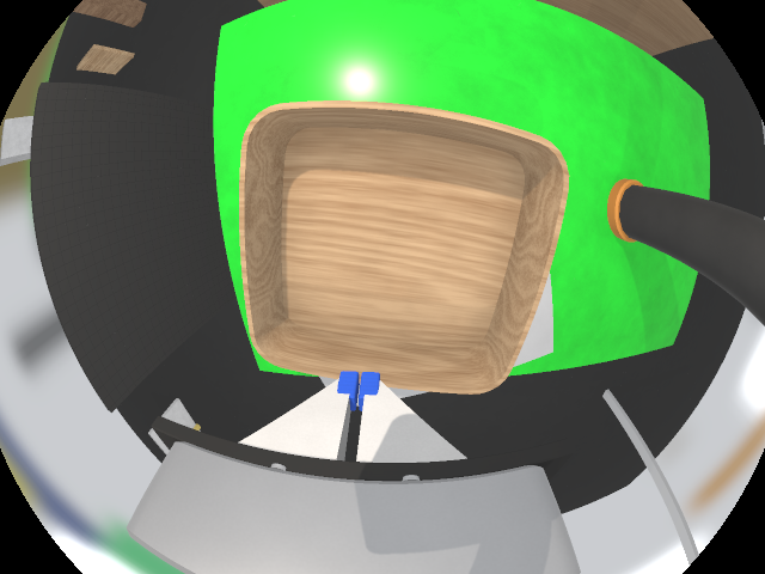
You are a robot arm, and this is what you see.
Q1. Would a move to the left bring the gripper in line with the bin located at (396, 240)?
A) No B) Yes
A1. A) No

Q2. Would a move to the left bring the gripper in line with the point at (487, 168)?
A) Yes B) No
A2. B) No

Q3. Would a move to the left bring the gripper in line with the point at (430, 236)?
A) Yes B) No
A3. B) No

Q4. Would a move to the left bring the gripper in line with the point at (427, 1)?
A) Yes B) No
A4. B) No

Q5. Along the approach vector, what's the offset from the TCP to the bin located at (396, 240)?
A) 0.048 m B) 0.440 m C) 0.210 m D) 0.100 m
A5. C) 0.210 m

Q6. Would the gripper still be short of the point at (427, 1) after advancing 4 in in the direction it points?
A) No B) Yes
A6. B) Yes

